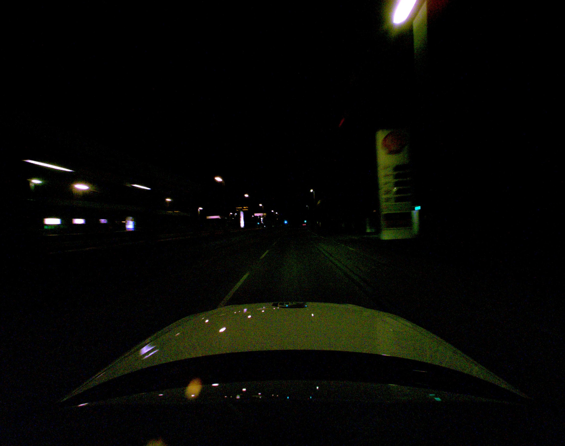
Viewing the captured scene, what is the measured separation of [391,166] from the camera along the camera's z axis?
36.7ft

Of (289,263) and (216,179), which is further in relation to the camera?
(216,179)

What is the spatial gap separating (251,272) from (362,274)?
134 inches

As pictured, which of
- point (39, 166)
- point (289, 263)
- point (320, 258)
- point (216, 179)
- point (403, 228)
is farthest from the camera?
point (216, 179)

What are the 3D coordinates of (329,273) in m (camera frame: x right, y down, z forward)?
(1.29, 1.53, 6.33)

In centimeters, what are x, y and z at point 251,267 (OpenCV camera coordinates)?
(-126, 162, 754)

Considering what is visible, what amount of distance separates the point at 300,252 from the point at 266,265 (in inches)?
148

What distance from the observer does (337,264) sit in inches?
284

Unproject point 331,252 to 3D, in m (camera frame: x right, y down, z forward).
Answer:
(2.09, 1.40, 9.82)

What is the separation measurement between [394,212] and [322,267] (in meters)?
6.33

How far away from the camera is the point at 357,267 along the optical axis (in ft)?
21.0

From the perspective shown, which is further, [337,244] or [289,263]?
[337,244]

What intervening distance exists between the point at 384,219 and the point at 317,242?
541 cm

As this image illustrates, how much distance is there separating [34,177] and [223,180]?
39.9 ft

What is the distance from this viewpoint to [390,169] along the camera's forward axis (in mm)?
11174

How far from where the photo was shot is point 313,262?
8263 mm

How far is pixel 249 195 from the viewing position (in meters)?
26.9

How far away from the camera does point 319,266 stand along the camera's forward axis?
7.38m

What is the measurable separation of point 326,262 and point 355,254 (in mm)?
1607

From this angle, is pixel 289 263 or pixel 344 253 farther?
pixel 344 253

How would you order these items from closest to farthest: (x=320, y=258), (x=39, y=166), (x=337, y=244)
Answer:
(x=39, y=166) → (x=320, y=258) → (x=337, y=244)

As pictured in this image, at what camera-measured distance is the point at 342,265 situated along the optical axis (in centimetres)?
683

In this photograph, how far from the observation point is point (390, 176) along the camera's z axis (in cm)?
1120
